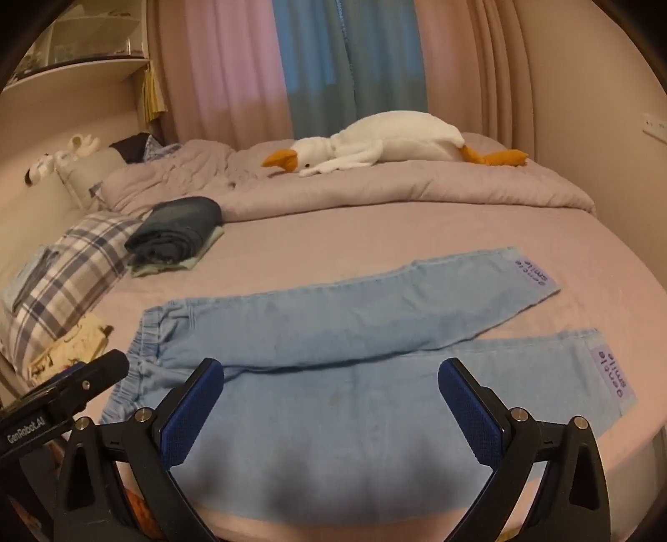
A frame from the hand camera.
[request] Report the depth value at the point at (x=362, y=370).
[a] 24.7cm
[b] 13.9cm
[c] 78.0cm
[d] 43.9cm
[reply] [a]
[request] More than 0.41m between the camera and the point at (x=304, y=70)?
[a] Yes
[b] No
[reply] [a]
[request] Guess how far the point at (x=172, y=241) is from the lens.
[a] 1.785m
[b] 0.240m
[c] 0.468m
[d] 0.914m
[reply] [c]
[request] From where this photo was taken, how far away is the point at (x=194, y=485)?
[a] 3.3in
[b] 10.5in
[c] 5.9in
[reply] [c]
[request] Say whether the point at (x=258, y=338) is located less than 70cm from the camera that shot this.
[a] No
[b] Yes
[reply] [b]
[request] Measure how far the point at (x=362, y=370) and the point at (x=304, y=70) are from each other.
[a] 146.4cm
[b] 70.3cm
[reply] [a]
